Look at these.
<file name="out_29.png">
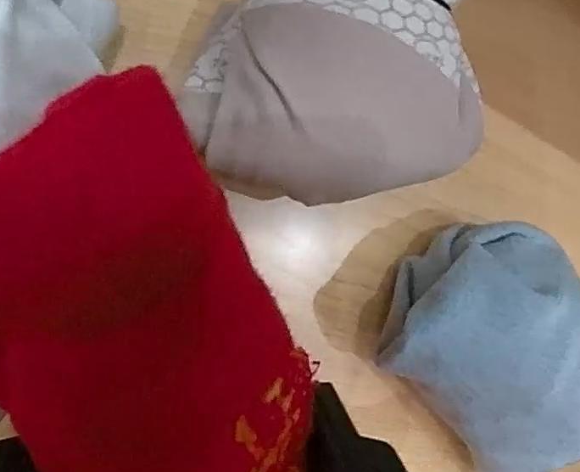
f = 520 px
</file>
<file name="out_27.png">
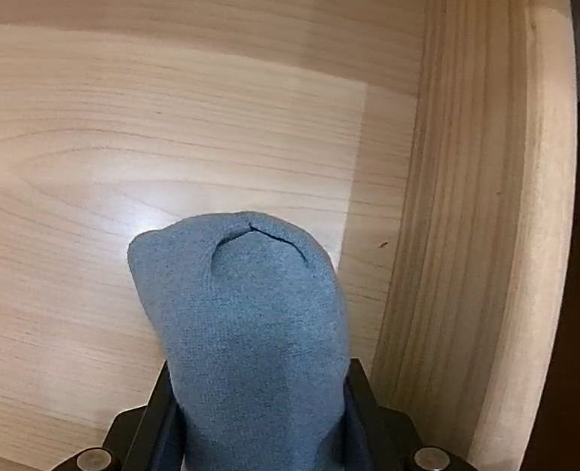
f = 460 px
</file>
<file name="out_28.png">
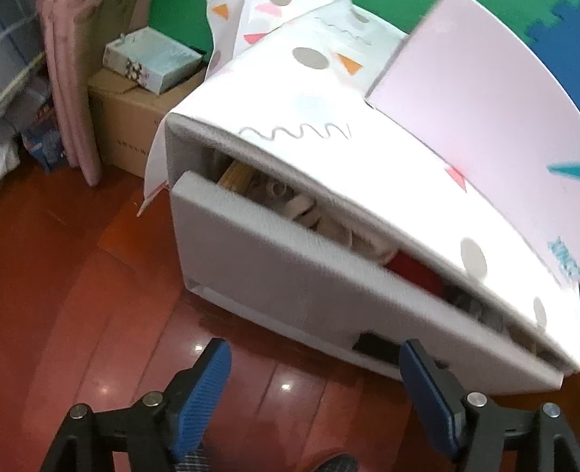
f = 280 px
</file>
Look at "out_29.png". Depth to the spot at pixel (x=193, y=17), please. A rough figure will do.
The spot at pixel (x=193, y=17) lies at roughly 13 cm from the camera.
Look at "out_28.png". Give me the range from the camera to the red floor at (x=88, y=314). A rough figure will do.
The red floor at (x=88, y=314) appears at a camera distance of 44 cm.
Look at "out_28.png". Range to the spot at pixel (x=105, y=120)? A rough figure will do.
From the lens, the spot at pixel (x=105, y=120) is about 44 cm away.
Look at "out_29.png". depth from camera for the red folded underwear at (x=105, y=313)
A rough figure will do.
Along the camera's viewing axis, the red folded underwear at (x=105, y=313) is 7 cm out.
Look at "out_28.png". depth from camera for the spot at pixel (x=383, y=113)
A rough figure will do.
The spot at pixel (x=383, y=113) sits 19 cm from the camera.
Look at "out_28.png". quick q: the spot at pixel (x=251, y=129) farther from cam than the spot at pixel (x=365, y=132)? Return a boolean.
false
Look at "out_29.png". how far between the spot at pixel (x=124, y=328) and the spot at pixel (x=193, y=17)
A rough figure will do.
Going straight from the spot at pixel (x=124, y=328) to the spot at pixel (x=193, y=17) covers 9 cm.
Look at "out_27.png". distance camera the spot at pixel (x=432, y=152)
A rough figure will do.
The spot at pixel (x=432, y=152) lies at roughly 13 cm from the camera.
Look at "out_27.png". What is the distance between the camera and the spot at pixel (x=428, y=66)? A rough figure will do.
The camera is separated from the spot at pixel (x=428, y=66) by 14 cm.
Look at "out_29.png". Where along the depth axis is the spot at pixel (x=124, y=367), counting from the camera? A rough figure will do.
The estimated depth of the spot at pixel (x=124, y=367) from the camera is 7 cm.
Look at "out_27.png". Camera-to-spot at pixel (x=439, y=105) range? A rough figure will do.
From the look of it, the spot at pixel (x=439, y=105) is 13 cm from the camera.
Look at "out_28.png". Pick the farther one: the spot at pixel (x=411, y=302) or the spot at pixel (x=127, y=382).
Out of the spot at pixel (x=411, y=302) and the spot at pixel (x=127, y=382), the one further from the camera is the spot at pixel (x=127, y=382).
